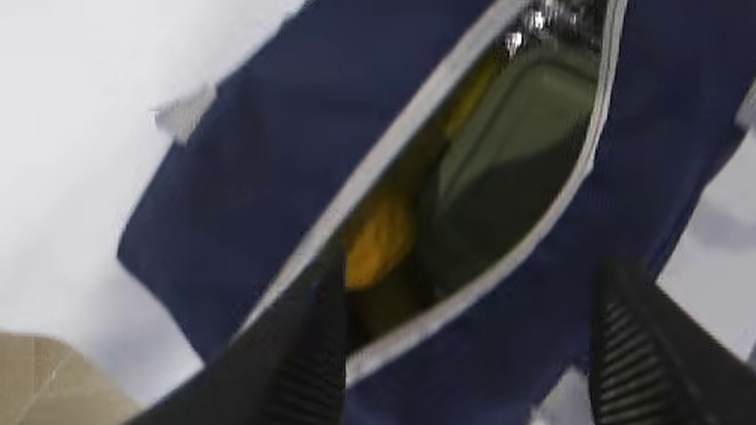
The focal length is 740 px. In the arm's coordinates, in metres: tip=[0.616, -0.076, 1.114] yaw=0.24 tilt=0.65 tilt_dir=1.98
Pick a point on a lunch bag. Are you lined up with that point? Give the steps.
Lunch bag: pixel (289, 183)
Spot straight below the gripper: (507, 311)
Error right in the image ≈ -0.068 m
Error up in the image ≈ 0.041 m
Image right, in the arm's axes = (cos(yaw), sin(yaw)) = (cos(0.24), sin(0.24)) = (0.971, 0.238)
Image up, in the arm's axes = (-sin(yaw), cos(yaw)) = (-0.238, 0.971)
Move = error right × image right + error up × image up = -0.068 × (0.971, 0.238) + 0.041 × (-0.238, 0.971) = (-0.076, 0.024) m
New position = tip + move = (0.616, -0.076) + (-0.076, 0.024) = (0.540, -0.052) m
Length of the move = √((-0.076)² + 0.024²) = 0.080 m
Lined up (within 0.02 m)? 0.080 ≥ 0.02, so no
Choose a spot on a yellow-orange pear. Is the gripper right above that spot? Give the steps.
Yellow-orange pear: pixel (381, 236)
Spot straight below the gripper: (507, 311)
Error right in the image ≈ -0.061 m
Error up in the image ≈ 0.036 m
Image right, in the arm's axes = (cos(yaw), sin(yaw)) = (cos(0.24), sin(0.24)) = (0.971, 0.238)
Image up, in the arm's axes = (-sin(yaw), cos(yaw)) = (-0.238, 0.971)
Move = error right × image right + error up × image up = -0.061 × (0.971, 0.238) + 0.036 × (-0.238, 0.971) = (-0.068, 0.020) m
New position = tip + move = (0.616, -0.076) + (-0.068, 0.020) = (0.548, -0.056) m
Length of the move = √((-0.068)² + 0.020²) = 0.071 m
Lined up (within 0.02 m)? 0.071 ≥ 0.02, so no
